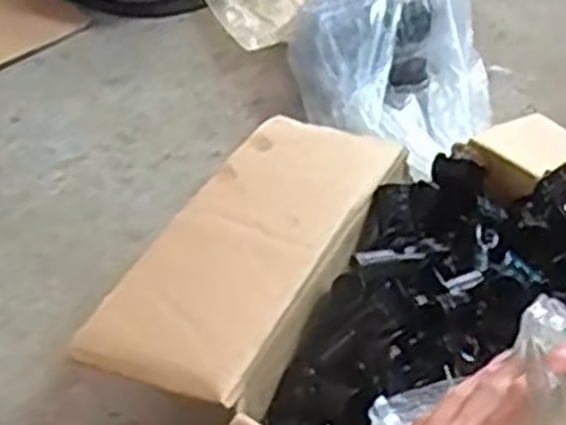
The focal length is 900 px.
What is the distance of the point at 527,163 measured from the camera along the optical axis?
0.77 metres

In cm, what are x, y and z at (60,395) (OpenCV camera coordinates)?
(-17.7, 14.8, 75.3)

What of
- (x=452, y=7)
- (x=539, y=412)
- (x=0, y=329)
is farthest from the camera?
(x=452, y=7)

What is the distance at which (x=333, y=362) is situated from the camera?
66.2 centimetres

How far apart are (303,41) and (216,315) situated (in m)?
0.45

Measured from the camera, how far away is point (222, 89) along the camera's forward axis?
3.449ft

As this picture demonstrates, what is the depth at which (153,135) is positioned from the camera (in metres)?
0.99

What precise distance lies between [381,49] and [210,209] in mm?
299

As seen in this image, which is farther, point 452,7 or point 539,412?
point 452,7

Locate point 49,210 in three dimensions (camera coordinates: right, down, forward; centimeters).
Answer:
(-22.5, -0.1, 91.9)

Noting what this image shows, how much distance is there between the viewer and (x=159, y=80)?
3.455 feet

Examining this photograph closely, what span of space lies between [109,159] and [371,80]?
0.925ft

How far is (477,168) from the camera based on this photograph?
2.473ft

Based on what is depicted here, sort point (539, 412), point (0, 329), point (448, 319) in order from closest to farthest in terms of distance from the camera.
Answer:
1. point (539, 412)
2. point (448, 319)
3. point (0, 329)

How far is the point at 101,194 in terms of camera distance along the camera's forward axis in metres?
0.93

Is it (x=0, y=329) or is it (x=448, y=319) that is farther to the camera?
(x=0, y=329)

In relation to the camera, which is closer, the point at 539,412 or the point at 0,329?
the point at 539,412

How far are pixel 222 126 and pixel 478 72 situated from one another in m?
0.30

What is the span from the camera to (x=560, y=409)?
1.449 ft

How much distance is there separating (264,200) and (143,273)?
0.378 feet

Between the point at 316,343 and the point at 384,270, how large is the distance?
0.245 ft

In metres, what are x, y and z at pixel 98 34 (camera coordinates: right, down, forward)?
(-0.215, -0.210, 1.120)

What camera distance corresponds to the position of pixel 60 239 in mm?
888
